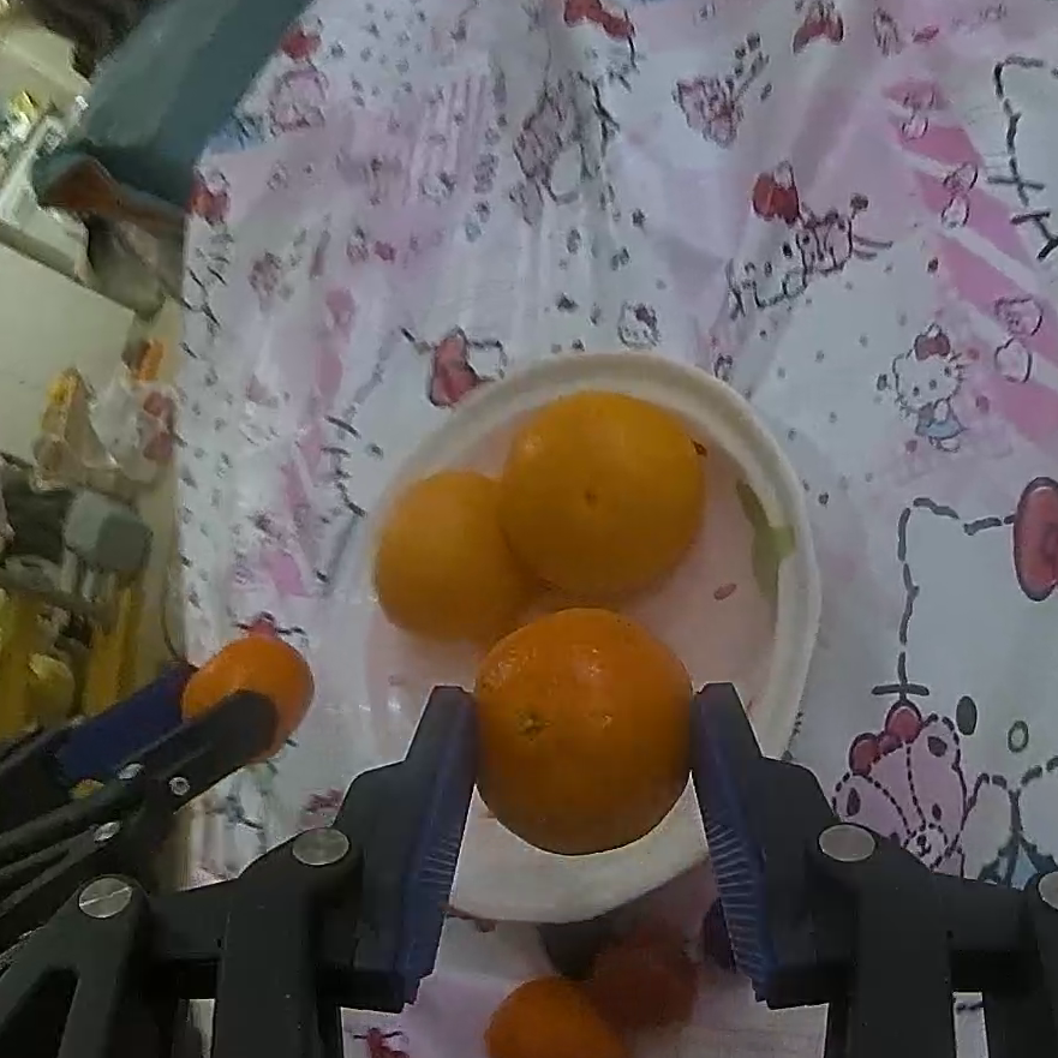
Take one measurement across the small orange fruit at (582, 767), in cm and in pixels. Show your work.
Real size ≈ 4.3 cm
Edges: (582, 608), (582, 853)
Size in pixels = 853 - 608 = 245 px
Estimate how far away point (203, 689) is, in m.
0.196
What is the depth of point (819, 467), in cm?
21.7
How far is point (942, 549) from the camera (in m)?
0.183
